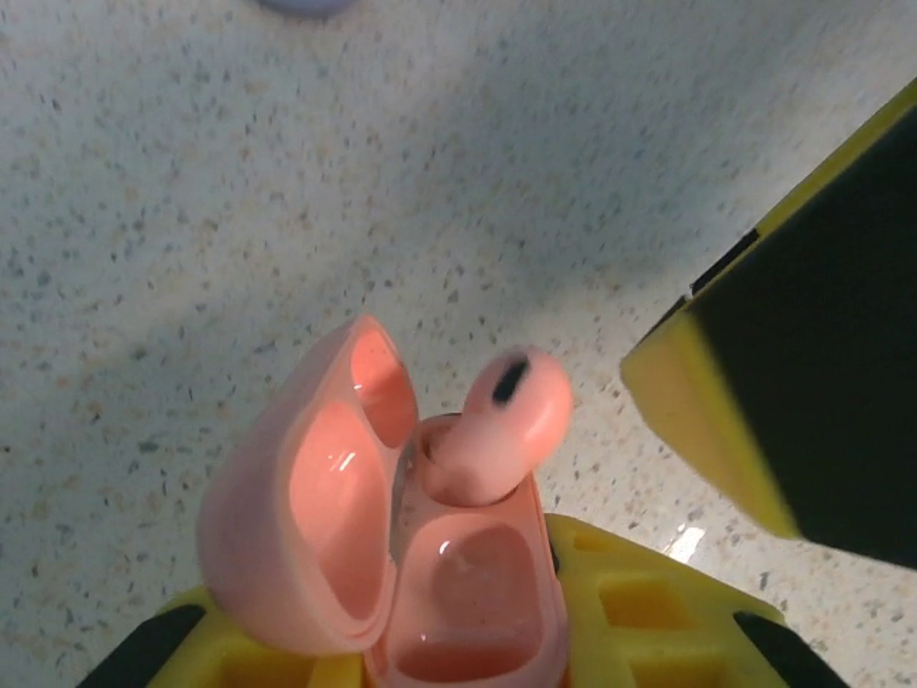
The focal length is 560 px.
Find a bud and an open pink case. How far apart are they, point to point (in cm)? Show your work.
Bud: at (495, 416), depth ≈ 6.9 cm
Open pink case: at (308, 502), depth ≈ 5.6 cm
Gap across the image ≈ 2.1 cm
Depth gap = 6.9 - 5.6 = 1.3 cm
Total distance = sqrt(gap across the image^2 + depth gap^2) = sqrt(2.1^2 + 1.3^2) = 2.5 cm
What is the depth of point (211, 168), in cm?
17.8
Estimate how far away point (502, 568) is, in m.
0.068
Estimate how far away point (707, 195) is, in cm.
21.4
